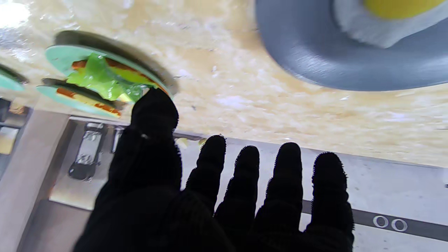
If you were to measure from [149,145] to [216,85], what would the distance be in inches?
8.90

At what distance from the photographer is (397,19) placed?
0.121 meters

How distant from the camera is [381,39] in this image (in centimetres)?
13.7

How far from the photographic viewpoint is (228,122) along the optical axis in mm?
456

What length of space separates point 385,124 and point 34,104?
41.14 inches

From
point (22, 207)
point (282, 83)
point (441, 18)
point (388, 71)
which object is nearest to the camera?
point (441, 18)

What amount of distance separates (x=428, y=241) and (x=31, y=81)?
3.341 ft

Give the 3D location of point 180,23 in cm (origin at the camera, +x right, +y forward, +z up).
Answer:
(-3.9, 18.1, 10.0)

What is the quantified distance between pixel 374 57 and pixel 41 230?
1002 mm

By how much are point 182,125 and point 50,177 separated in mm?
585

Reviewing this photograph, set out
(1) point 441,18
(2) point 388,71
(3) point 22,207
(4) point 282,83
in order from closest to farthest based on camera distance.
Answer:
(1) point 441,18 → (2) point 388,71 → (4) point 282,83 → (3) point 22,207

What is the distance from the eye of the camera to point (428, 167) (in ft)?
1.588

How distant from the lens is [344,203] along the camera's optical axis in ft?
0.359

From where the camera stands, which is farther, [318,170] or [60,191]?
[60,191]

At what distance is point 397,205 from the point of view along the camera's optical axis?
485mm

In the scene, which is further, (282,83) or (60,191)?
(60,191)

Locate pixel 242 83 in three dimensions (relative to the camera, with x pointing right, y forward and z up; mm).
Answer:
(28, 267, 64)

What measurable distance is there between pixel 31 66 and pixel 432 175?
940mm

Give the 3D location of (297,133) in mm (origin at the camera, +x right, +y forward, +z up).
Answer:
(169, 429, -10)

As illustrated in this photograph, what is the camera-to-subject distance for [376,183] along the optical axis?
0.511 m

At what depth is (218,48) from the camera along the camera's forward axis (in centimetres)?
20.5

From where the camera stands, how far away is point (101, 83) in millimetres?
273

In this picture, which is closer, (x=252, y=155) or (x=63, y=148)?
(x=252, y=155)
